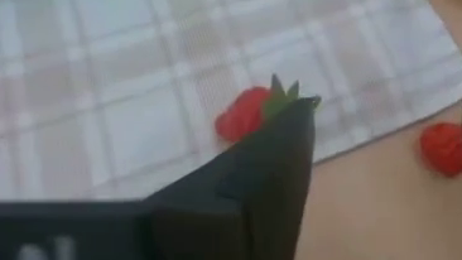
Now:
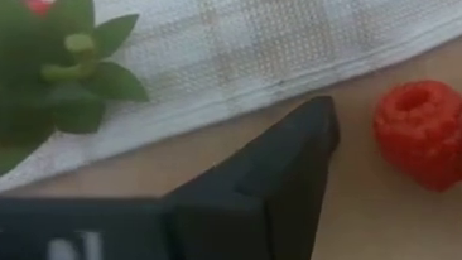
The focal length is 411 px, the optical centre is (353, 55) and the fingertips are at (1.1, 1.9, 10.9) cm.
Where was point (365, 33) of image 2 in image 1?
[408, 104]
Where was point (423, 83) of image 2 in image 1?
[439, 123]
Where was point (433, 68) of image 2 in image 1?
[440, 119]
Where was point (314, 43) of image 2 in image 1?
[386, 109]
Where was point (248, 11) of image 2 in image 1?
[354, 97]
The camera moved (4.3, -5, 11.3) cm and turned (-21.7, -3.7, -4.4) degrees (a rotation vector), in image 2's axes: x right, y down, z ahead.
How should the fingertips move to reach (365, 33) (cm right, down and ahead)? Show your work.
Same point in image 1: (408, 104)
Lens distortion: small
Without the rotation = (408, 104) rotated by (21.7, 3.7, 4.4) degrees = (439, -49)
Parallax in y = -49 - 33 = -82 px
Pixels from centre = -49 - 55 = -104 px
Depth = (focal length × move down - pixels from centre × move ahead) / parallax = (411 × (-5) - (-104) × 11.3) / (-82) = (-2055 - (-1175.2)) / (-82) = -879.8 / (-82) = 10.7 cm
Right of the camera = (x - centre x) × depth / focal length = (365 - 353) × 10.7 / 411 = 0.3 cm
Down from the camera = (y - centre y) × depth / focal length = (33 - 55) × 10.7 / 411 = -0.6 cm
From the fingertips = (right, down, depth) - fingertips = (0.3, -0.6, 10.7) - (1.1, 1.9, 10.9) = (-0.8, -2.5, -0.2) cm
Would closing now pinch that exact spot? no
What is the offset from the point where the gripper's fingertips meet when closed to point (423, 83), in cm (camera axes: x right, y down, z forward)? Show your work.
Same point in image 1: (439, 123)
Lens distortion: small
Without the rotation = (439, 123) rotated by (21.7, 3.7, 4.4) degrees = (469, -27)
Parallax in y = -27 - 83 = -110 px
Pixels from centre = -27 - 55 = -82 px
Depth = (focal length × move down - pixels from centre × move ahead) / parallax = (411 × (-5) - (-82) × 11.3) / (-110) = (-2055 - (-926.6)) / (-110) = -1128.4 / (-110) = 10.3 cm
Right of the camera = (x - centre x) × depth / focal length = (423 - 353) × 10.3 / 411 = 1.8 cm
Down from the camera = (y - centre y) × depth / focal length = (83 - 55) × 10.3 / 411 = 0.7 cm
From the fingertips = (right, down, depth) - fingertips = (1.8, 0.7, 10.3) - (1.1, 1.9, 10.9) = (0.7, -1.2, -0.6) cm
Would closing now pinch that exact spot? maybe
